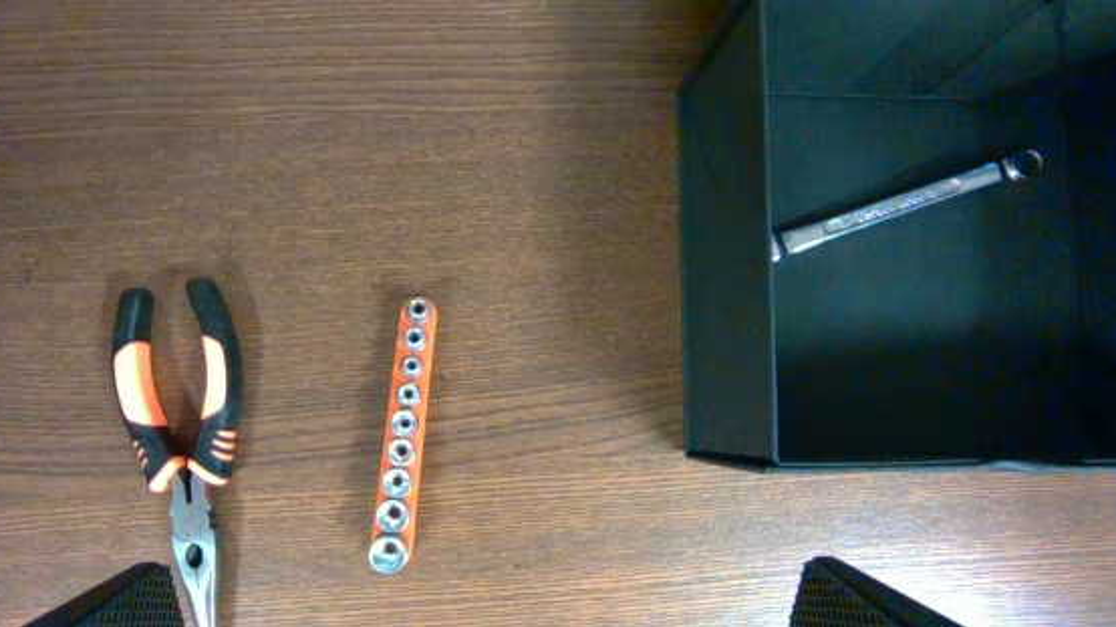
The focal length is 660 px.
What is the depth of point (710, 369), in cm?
28.3
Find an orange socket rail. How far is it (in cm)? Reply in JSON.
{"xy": [415, 341], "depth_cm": 29.5}
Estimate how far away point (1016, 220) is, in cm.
32.2
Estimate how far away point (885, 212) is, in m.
0.312
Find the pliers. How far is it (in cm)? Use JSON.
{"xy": [178, 472], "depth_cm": 28.3}
